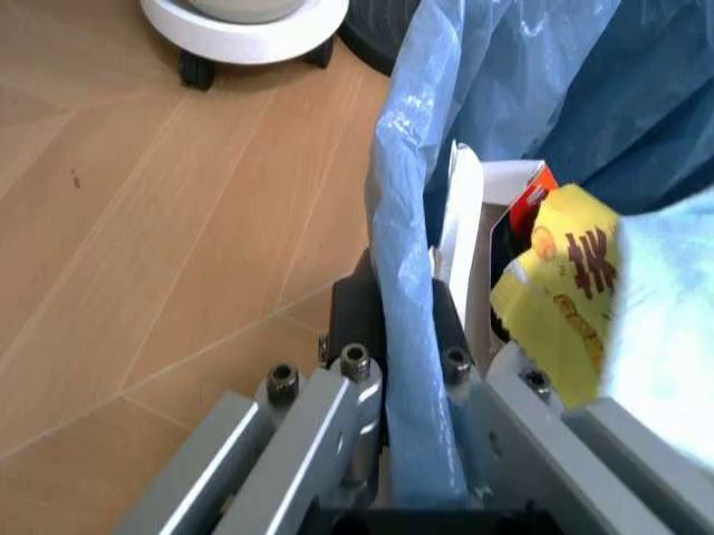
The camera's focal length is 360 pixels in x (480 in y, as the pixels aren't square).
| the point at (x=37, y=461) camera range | 0.39m |
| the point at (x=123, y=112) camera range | 0.61m |
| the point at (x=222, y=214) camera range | 0.55m |
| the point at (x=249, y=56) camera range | 0.59m |
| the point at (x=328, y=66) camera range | 0.73m |
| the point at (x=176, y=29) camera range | 0.58m |
